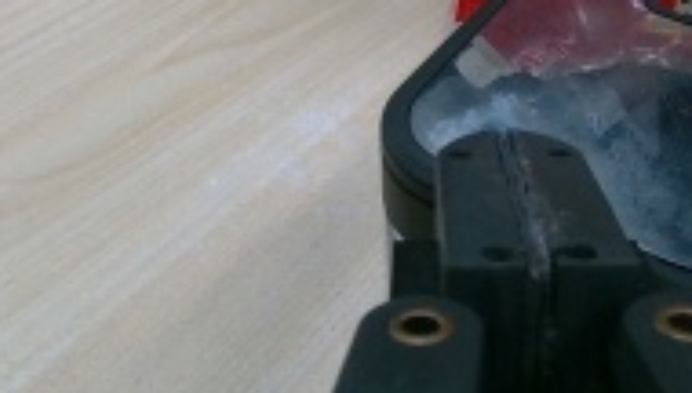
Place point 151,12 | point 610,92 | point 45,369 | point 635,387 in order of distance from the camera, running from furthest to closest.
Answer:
point 151,12 → point 45,369 → point 610,92 → point 635,387

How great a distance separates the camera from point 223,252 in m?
0.23

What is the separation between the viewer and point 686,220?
0.10 metres

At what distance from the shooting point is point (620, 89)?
0.13 meters

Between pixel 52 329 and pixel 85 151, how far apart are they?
6.4cm

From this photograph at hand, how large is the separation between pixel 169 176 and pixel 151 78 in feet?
0.16

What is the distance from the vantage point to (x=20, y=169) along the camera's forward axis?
25.3 centimetres

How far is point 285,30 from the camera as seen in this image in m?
0.30

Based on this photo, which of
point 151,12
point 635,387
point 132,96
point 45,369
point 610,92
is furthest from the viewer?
point 151,12

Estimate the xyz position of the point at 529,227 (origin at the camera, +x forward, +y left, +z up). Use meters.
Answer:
(0.085, -0.020, -0.003)

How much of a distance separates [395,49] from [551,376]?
22.1 cm

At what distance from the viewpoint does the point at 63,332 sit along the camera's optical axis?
21.5cm

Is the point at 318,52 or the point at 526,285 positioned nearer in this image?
the point at 526,285

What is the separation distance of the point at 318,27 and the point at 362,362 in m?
0.24

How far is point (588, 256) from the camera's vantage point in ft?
0.26

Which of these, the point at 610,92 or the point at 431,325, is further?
the point at 610,92

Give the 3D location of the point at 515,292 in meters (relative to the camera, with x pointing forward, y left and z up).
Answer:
(0.079, -0.017, -0.010)

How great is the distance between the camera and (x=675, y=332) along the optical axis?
0.07m

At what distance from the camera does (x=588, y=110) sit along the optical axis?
128 mm

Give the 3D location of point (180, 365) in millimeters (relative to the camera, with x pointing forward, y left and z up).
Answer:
(208, 41, -42)
